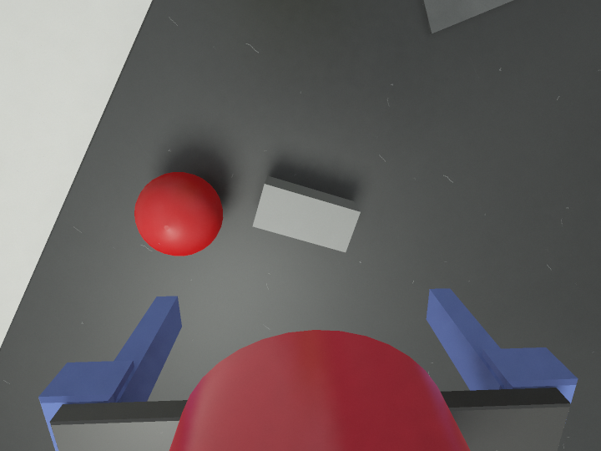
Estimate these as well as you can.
distance gripper fingertips→the ball? In centimeters, please. Answer: 12cm.
distance gripper fingertips→the block at (306, 214)? In centimeters, please. Answer: 11cm.
distance gripper fingertips→point (436, 71)? In centimeters, please. Answer: 20cm.
distance gripper fingertips→point (44, 253)? In centimeters, please. Answer: 25cm.
distance gripper fingertips→point (271, 74)? In centimeters, please. Answer: 17cm.
